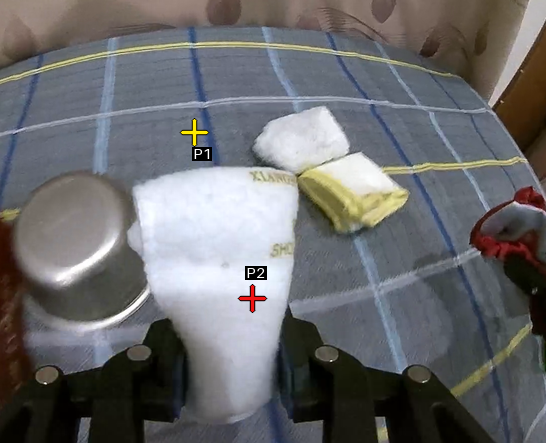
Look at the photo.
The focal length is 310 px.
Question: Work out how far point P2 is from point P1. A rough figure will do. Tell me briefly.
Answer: I get 0.23m.

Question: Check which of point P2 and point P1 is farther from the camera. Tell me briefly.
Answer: Point P1 is more distant.

